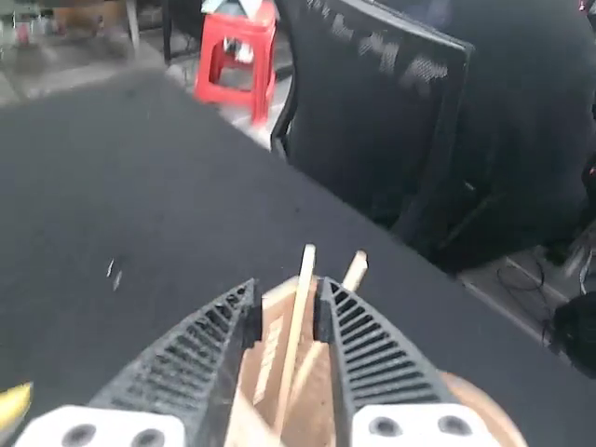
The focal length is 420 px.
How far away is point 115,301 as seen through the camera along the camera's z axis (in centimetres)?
36.5

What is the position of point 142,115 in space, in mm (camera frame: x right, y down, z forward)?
(-188, -127, 533)

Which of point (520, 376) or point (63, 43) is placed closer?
point (520, 376)

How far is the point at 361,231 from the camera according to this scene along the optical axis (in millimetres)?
452

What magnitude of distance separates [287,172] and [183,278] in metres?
0.18

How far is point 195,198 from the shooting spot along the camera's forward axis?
45.3 cm

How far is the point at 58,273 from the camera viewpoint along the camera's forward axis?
0.38 metres

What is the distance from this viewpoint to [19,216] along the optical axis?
1.359ft

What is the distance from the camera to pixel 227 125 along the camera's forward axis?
0.54 meters

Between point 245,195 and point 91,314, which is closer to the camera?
point 91,314

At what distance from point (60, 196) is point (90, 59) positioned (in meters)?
1.53

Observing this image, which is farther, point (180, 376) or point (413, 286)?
point (413, 286)

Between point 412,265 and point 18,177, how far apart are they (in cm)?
42.0

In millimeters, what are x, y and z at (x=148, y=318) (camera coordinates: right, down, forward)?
(-122, 86, 358)

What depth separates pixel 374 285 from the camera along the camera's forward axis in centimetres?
40.9

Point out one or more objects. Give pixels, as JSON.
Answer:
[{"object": "wooden chopstick", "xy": [296, 321]}, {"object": "red stool", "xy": [237, 47]}]

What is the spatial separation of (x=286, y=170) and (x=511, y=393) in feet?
1.03

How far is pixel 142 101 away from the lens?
0.55 metres
